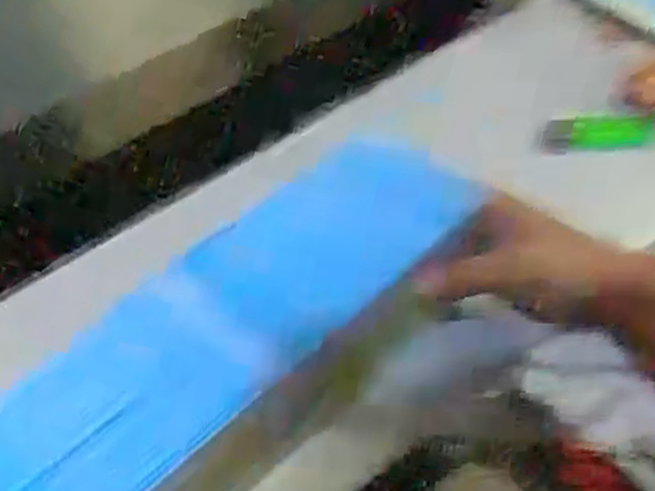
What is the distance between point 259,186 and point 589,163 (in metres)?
0.254

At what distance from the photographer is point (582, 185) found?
0.698 meters

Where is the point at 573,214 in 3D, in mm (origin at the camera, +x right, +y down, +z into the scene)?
(193, -24, 707)

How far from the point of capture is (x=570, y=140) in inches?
27.20

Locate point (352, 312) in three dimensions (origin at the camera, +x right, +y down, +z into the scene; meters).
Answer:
(0.015, 0.041, 0.532)

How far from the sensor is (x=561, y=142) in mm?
690

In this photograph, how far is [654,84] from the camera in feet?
2.380

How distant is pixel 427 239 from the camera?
52.2cm

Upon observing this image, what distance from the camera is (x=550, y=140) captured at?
2.266 feet

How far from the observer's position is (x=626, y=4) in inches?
31.61

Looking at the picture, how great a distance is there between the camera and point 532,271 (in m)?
0.553

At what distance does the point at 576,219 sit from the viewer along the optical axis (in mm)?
708

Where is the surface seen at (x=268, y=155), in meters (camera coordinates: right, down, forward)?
(-0.045, -0.068, 0.674)
